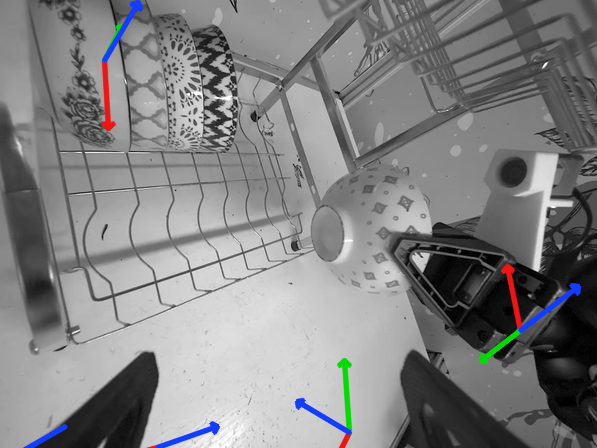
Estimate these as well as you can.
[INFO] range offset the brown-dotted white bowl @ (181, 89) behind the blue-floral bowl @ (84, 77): 4.6cm
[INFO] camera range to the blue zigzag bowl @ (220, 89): 21.6cm
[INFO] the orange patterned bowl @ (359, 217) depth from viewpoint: 20.3cm
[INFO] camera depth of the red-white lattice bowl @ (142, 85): 16.8cm
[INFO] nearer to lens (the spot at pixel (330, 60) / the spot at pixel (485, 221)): The spot at pixel (485, 221)
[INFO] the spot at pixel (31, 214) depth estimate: 10.1cm
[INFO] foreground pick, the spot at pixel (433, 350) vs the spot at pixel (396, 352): The spot at pixel (396, 352)
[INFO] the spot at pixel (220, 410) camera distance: 27.8cm
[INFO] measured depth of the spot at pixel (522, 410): 61.8cm
